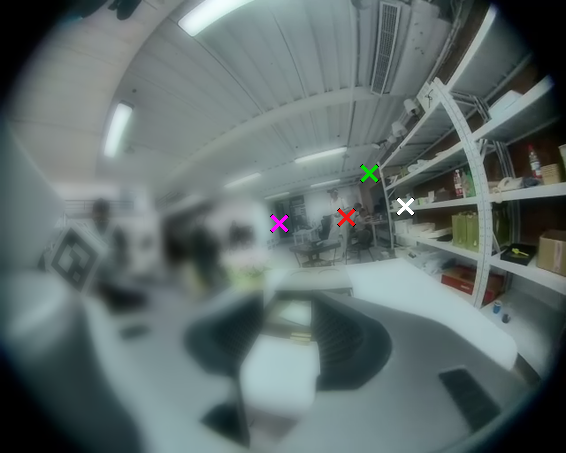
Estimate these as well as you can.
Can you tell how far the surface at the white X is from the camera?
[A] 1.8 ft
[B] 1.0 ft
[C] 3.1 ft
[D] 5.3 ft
[D]
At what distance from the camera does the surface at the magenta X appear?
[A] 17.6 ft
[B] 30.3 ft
[A]
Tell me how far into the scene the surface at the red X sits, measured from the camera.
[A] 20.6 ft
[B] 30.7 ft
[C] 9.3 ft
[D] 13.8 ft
[C]
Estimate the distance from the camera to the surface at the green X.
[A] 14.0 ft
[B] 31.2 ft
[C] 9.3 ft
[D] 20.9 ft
[A]
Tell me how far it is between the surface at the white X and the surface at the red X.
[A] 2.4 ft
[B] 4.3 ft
[B]
